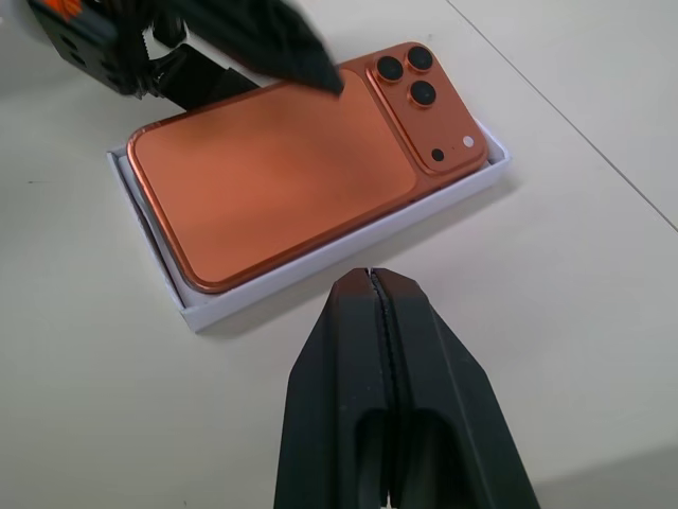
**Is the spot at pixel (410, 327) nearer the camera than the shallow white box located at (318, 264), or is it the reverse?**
The spot at pixel (410, 327)

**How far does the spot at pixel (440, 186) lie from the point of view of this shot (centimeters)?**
20 cm

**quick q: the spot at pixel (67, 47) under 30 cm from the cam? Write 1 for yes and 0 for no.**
1

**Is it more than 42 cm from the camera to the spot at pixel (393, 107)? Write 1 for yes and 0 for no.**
0

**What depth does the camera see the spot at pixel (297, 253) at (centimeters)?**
17 cm

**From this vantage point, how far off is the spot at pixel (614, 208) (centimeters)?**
23 cm

